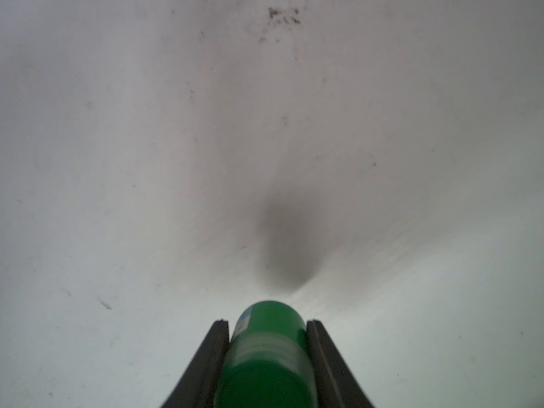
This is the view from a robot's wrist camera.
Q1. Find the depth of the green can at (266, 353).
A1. Maybe 70mm.

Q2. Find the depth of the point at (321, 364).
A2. Maybe 71mm.

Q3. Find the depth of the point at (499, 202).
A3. Maybe 111mm.

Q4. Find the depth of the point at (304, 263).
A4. Maybe 129mm.

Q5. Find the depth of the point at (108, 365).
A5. Maybe 157mm.

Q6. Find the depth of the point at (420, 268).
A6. Maybe 119mm.

